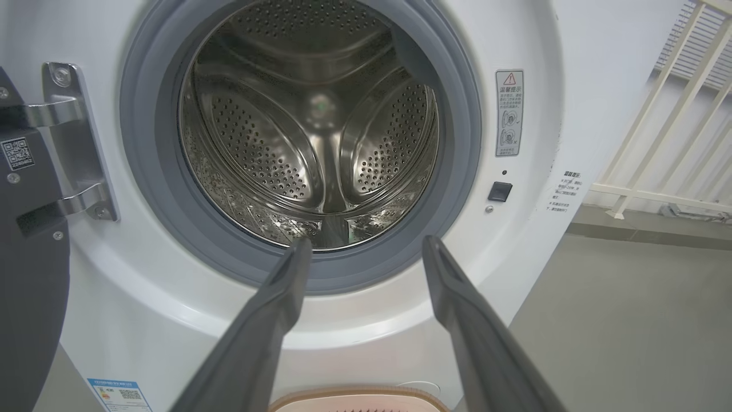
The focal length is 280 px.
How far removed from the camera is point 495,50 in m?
0.231

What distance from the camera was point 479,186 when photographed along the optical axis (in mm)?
296

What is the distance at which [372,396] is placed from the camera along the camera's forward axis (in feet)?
1.292

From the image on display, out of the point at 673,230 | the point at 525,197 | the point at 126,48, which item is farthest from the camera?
the point at 673,230

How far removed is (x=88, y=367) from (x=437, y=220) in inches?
18.90

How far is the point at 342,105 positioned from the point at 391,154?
0.443 ft

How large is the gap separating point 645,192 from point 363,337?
1.697 metres

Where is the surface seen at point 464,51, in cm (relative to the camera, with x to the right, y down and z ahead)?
(8.4, -12.6, 23.1)

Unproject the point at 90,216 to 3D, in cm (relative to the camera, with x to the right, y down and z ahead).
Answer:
(-26.2, 1.5, 25.7)

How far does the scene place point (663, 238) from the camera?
129.2cm

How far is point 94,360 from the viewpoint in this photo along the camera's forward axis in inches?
13.19

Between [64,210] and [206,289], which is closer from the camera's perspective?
[64,210]

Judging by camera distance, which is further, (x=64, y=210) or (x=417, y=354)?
(x=417, y=354)

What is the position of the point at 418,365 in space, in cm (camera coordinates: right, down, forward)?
(8.0, 24.1, 40.3)

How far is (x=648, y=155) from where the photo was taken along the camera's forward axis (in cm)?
122.1

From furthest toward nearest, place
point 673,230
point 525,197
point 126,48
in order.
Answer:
point 673,230 > point 525,197 > point 126,48

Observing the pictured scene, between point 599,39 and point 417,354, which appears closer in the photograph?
point 599,39

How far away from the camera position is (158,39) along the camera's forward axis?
0.650 feet

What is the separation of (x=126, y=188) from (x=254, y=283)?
15.8 cm

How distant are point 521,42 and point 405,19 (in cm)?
10.2

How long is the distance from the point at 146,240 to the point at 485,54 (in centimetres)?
36.8

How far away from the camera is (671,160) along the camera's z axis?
124.6cm

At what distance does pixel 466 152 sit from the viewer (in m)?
0.272
